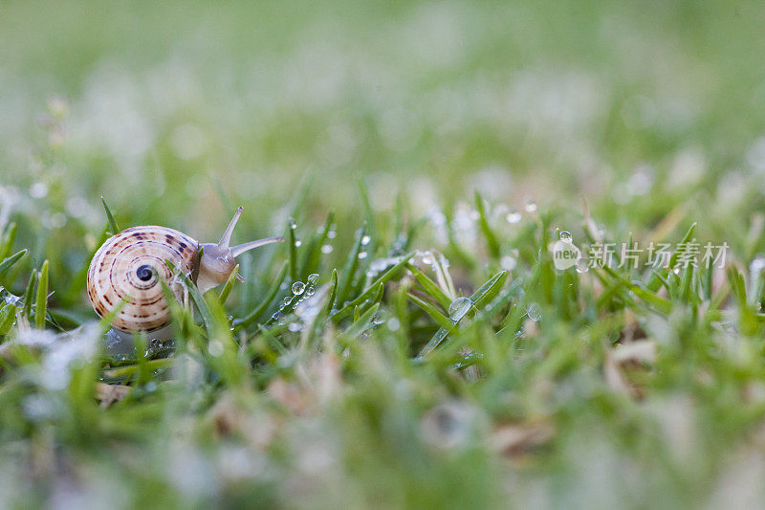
### Ignore everything else; how wide is the striped shell near [139, 275], in cm?
About 1.5cm.

### How much is the width of the blade of grass with droplet near [476, 303], in cm?
About 0.2cm.

### What distance is the blade of grass with droplet near [476, 303] from the camera at, in cm?
About 14.0cm.

### Distance from the blade of grass with droplet near [476, 303] to the striped shell near [139, 275], in cm?
About 4.6cm.

